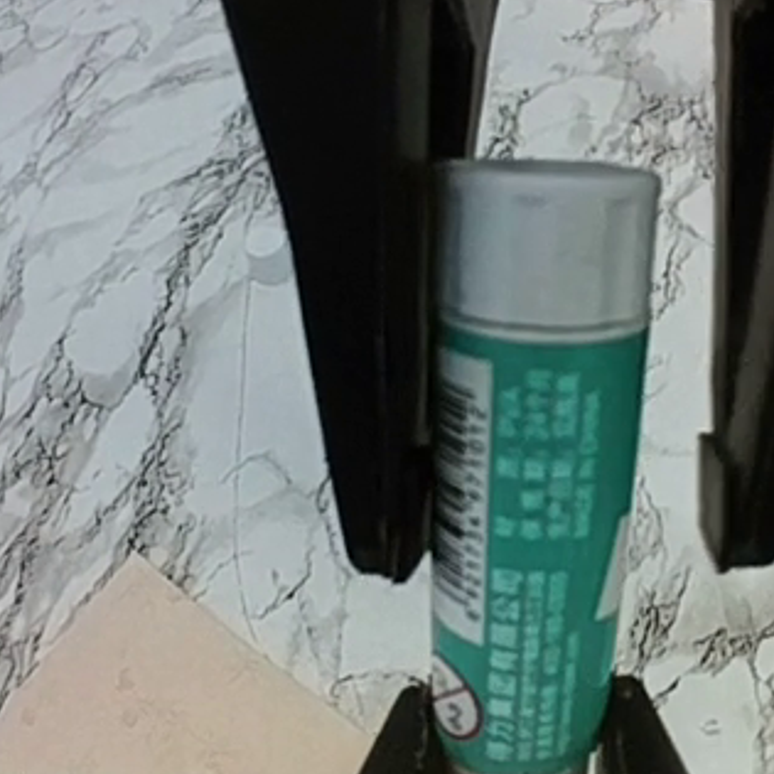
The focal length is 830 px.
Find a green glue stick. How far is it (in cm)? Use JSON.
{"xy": [544, 244], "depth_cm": 6.1}
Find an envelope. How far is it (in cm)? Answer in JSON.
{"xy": [151, 738], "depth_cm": 24.5}
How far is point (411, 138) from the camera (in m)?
0.064
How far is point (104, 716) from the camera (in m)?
0.248
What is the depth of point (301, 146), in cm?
6.0
